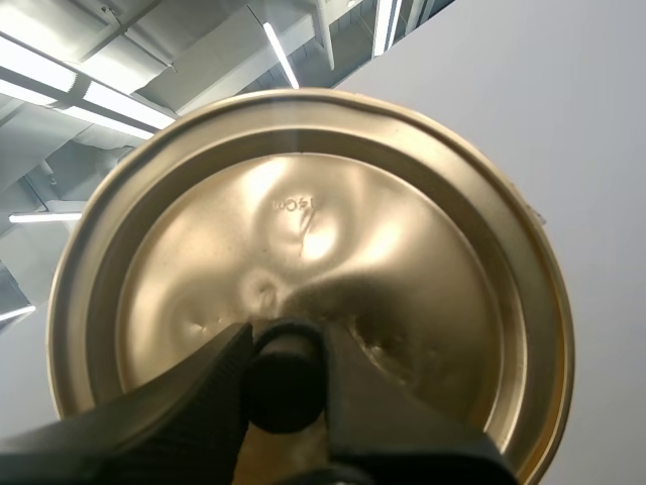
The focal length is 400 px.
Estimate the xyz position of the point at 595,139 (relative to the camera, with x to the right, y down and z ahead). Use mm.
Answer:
(317, -115, 463)

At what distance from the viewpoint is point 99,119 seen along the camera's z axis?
138.8 cm

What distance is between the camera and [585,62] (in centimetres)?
48.5

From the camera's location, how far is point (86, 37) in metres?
2.194

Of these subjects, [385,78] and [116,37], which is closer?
[385,78]

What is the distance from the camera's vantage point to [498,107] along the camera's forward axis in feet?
1.638

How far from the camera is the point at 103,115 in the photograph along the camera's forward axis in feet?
4.520

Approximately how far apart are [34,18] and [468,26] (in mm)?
2331

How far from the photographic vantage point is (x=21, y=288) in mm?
2708

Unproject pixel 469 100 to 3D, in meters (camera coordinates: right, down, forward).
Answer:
(0.185, -0.177, 0.510)

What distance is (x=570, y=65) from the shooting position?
1.604ft

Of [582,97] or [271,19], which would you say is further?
[271,19]

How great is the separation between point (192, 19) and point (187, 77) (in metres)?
0.537

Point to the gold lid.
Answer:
(333, 232)

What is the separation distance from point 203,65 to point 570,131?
9.588 ft

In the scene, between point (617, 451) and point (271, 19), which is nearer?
point (617, 451)

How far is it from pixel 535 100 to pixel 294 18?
9.615 ft

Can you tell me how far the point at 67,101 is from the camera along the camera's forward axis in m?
1.207
